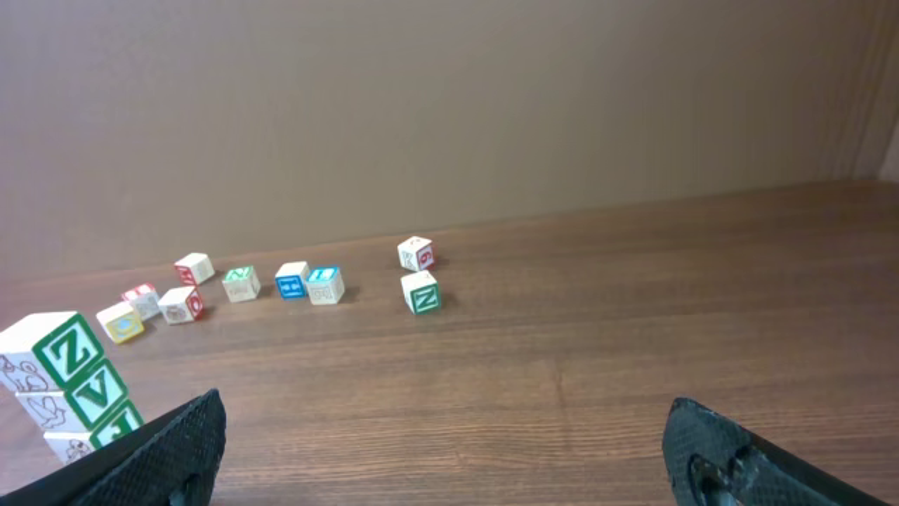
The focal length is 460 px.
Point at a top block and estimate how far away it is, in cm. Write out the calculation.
Pixel: (51, 349)
Edge pixels: (48, 314), (53, 389)
Size in pixels = √((53 − 48)² + (389 − 314)²) = 75 px
Actual size ≈ 3.9 cm
Depth = focal length × actual size ÷ size in pixels = 460 × 3.9 ÷ 75 = 23.9 cm
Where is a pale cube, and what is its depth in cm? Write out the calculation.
Pixel: (326, 280)
Edge pixels: (306, 286), (343, 286)
Size in pixels = 343 − 306 = 37 px
Actual size ≈ 3.9 cm
Depth = focal length × actual size ÷ size in pixels = 460 × 3.9 ÷ 37 = 48.5 cm
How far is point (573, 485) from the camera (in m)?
0.274
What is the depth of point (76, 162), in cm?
59.7
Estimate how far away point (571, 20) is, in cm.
51.8
